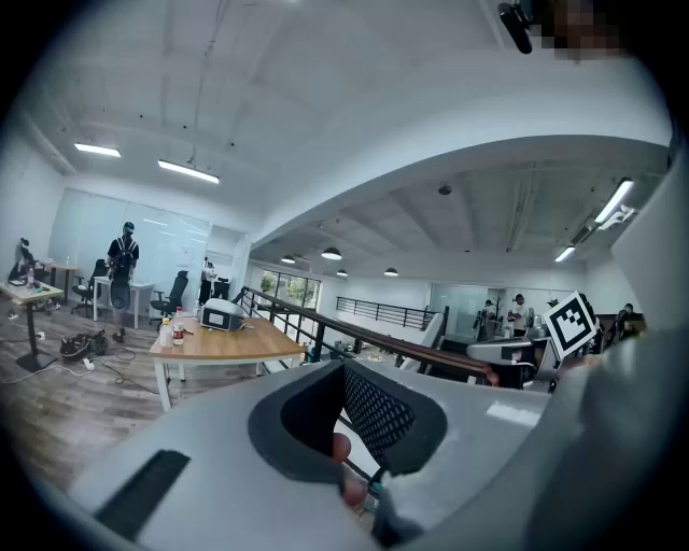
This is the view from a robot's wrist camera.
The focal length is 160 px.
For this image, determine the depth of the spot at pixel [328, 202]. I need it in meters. 1.652
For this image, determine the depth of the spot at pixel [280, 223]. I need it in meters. 2.569
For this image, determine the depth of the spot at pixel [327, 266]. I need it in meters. 7.848
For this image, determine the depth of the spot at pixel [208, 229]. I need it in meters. 3.142
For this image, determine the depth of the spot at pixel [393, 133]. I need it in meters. 1.098
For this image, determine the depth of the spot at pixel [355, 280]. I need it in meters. 8.055
